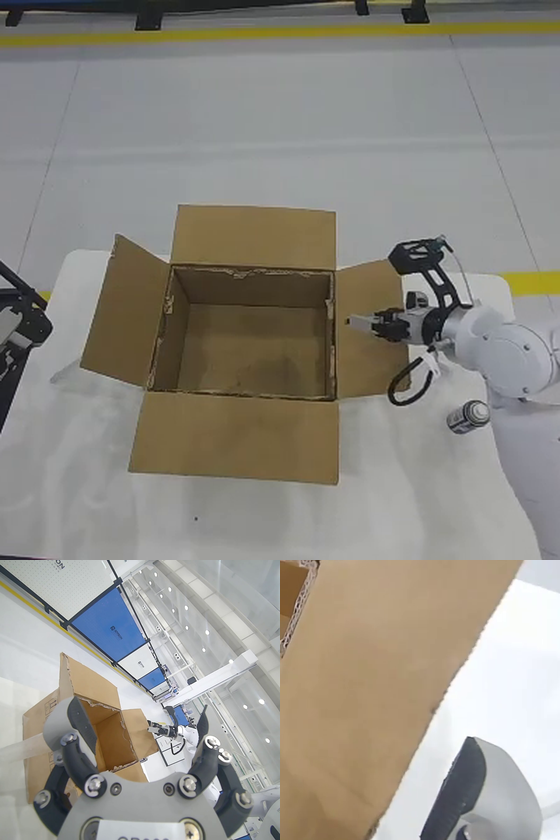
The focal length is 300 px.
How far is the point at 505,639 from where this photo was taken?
330 millimetres

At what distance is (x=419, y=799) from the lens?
0.319 m

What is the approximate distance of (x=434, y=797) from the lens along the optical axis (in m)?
0.319

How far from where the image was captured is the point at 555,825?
0.282m

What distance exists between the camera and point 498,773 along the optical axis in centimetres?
9.6

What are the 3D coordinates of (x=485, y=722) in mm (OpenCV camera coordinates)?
(61, 25, 324)

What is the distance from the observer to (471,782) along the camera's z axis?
0.315ft

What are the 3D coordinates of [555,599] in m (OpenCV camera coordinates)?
(0.122, -0.091, 0.330)

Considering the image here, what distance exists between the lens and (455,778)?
0.103 meters

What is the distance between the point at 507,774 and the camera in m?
0.097

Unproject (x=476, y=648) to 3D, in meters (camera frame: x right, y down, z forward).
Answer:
(0.053, -0.048, 0.332)

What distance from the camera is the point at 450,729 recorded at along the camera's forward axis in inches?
12.79

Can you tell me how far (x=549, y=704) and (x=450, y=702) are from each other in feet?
0.285
